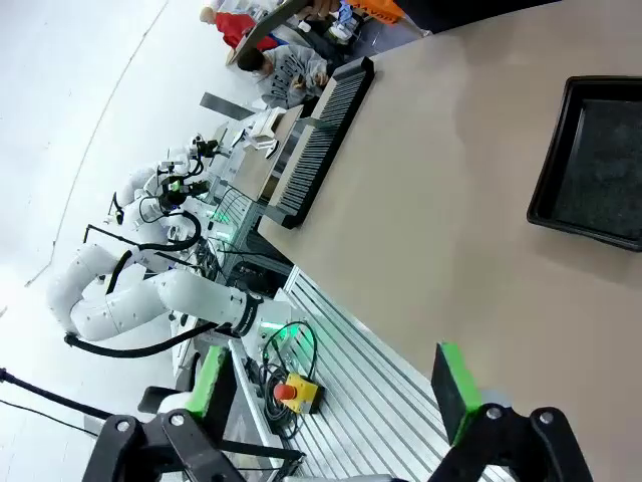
Question: How far does pixel <241, 433> lie from the point of view of this shot? Roughly is fine.
Answer: About 38 inches.

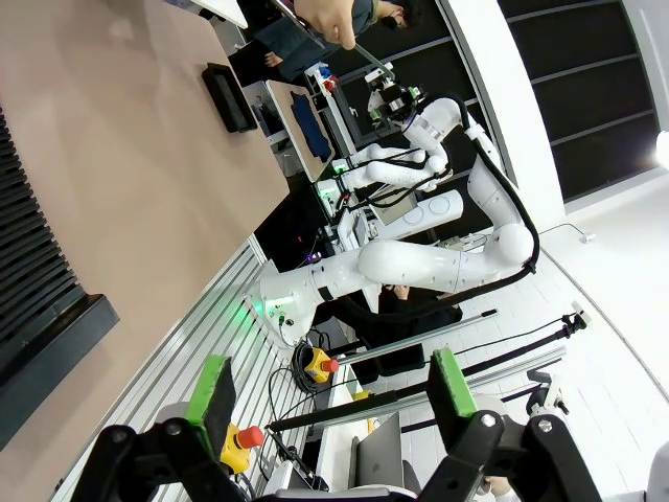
Question: How far does pixel <125, 132> lie from the point of view of this shot? Roughly is fine.
Answer: About 18 inches.

